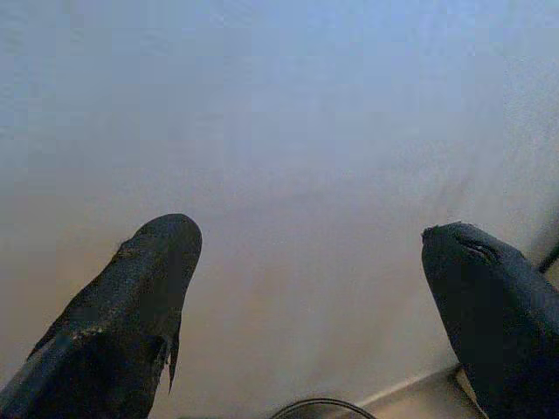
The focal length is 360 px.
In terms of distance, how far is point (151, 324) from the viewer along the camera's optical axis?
2.70 inches

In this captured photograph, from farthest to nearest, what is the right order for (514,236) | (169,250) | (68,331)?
1. (514,236)
2. (169,250)
3. (68,331)

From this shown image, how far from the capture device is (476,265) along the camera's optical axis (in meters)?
0.076

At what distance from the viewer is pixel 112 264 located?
7.1 cm

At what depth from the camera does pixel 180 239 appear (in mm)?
86

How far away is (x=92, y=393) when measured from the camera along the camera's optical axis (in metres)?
0.057

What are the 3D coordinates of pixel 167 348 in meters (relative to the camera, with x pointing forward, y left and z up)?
(0.075, 0.024, -0.028)

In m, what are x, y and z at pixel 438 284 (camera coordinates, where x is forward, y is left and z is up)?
(0.092, -0.041, -0.018)

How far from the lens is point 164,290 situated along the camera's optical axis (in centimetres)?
7.4

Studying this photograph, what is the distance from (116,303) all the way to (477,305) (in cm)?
7.2

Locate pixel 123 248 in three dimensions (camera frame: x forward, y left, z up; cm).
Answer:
(7.6, 3.4, -0.8)

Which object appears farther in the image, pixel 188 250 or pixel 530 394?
pixel 188 250

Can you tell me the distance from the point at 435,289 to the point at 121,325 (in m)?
0.076

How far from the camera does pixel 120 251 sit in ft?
0.246

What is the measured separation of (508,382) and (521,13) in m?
0.247

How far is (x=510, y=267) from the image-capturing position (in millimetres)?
70

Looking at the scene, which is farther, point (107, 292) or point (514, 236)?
point (514, 236)

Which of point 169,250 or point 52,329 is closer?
point 52,329

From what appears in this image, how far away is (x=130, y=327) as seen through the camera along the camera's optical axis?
6.3 cm

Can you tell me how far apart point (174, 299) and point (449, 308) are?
6.5 cm

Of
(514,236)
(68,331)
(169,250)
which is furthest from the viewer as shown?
(514,236)

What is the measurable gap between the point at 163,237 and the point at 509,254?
0.246 ft

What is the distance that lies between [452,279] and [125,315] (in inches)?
2.84
